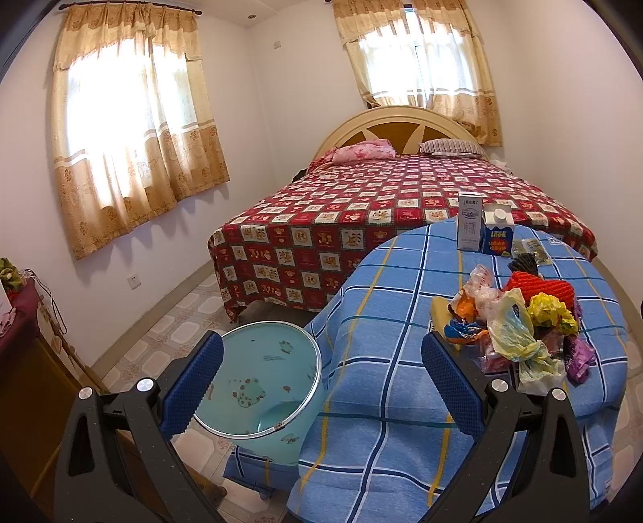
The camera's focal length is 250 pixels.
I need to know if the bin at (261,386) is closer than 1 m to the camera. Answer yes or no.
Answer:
Yes.
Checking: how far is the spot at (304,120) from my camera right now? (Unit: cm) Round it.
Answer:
255 cm.
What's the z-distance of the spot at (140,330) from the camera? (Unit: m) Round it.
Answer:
1.37 m.
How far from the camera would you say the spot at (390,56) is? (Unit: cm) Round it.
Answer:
187 cm.
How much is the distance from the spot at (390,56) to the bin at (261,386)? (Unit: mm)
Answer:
2958 mm.
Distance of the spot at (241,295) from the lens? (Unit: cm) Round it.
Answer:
122 cm.
